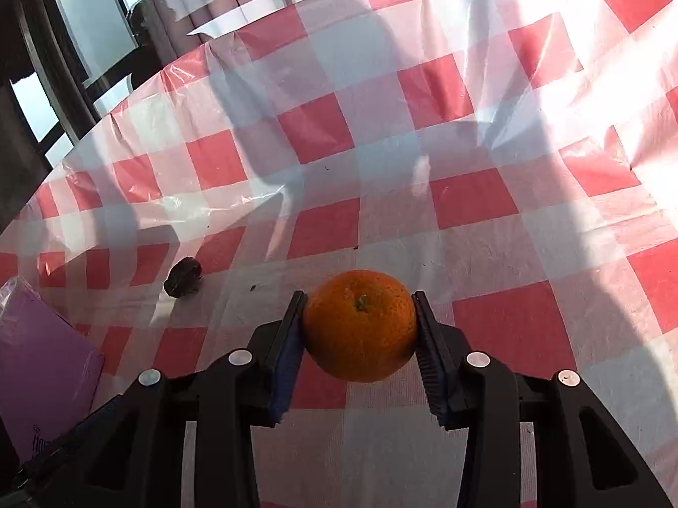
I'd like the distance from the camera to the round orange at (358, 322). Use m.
0.092
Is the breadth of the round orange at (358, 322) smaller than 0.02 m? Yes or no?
no
